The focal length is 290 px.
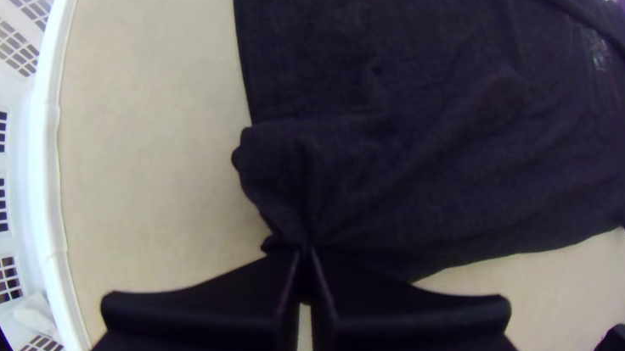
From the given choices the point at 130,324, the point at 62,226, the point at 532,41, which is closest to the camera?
the point at 130,324

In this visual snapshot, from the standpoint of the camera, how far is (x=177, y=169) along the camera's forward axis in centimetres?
15.6

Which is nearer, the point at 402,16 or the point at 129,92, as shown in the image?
the point at 129,92

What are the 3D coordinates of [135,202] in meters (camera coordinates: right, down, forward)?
(-0.105, 0.016, 0.151)

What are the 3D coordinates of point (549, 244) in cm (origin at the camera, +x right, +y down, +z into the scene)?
(20.3, 5.9, 18.3)

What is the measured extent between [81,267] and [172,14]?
0.181 meters

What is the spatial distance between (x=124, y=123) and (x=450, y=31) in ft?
0.764

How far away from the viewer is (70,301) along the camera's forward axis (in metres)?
0.136

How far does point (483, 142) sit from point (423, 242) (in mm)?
79

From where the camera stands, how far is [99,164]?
0.487 feet

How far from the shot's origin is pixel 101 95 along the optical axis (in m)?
0.150

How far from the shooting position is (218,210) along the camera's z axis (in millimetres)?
158

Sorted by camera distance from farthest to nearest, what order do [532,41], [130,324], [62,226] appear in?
[532,41] → [62,226] → [130,324]

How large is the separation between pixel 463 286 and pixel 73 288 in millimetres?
272

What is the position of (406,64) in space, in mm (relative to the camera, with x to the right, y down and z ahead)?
(62, -73, 175)

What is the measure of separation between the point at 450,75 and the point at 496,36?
7.5 cm

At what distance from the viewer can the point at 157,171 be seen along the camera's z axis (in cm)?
15.4

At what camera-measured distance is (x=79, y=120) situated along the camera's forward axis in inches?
5.78

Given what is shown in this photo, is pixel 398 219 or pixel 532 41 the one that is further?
pixel 532 41

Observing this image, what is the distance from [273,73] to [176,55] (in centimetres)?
6.4

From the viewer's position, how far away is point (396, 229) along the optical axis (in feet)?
0.503

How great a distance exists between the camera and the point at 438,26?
0.180 m
